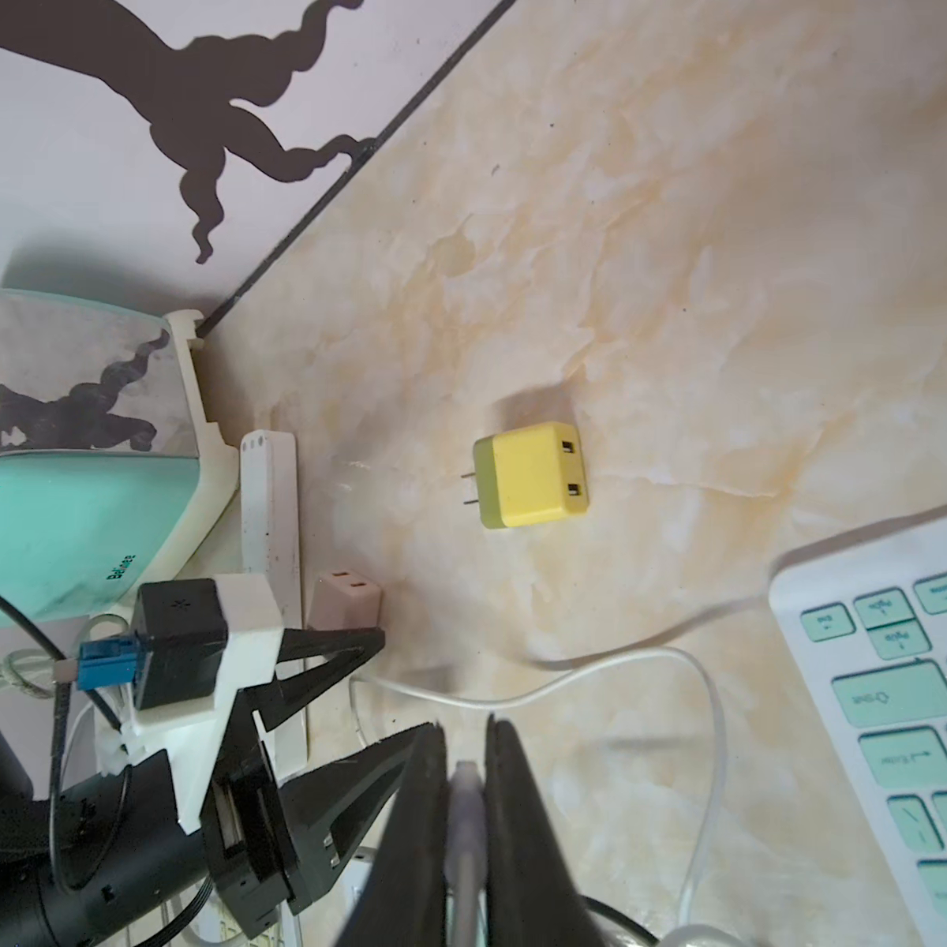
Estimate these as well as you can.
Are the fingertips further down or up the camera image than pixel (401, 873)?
In the camera image, the fingertips appear further up.

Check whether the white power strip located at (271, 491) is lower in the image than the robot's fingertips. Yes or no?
No.

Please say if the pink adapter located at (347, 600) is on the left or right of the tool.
The answer is left.

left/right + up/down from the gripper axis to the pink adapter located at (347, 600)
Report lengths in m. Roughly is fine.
In the gripper's own frame, pointing the fingers straight at the pink adapter located at (347, 600) calls for a shift of 0.07 m left and 0.13 m down.

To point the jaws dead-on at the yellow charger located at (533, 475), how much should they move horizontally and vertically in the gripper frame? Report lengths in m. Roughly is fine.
The alignment correction needed for the yellow charger located at (533, 475) in gripper coordinates is 0.03 m right and 0.03 m down.

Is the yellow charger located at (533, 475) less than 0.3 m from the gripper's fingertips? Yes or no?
Yes.

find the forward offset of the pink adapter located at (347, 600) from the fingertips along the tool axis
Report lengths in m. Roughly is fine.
0.19 m in the pointing direction.

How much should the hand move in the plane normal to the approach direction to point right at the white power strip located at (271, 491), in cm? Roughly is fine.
In gripper coordinates, pointing the fingers straight at the white power strip located at (271, 491) calls for a shift of 14 cm left and 10 cm down.

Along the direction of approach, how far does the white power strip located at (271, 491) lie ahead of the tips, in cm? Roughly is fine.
27 cm along the approach axis.

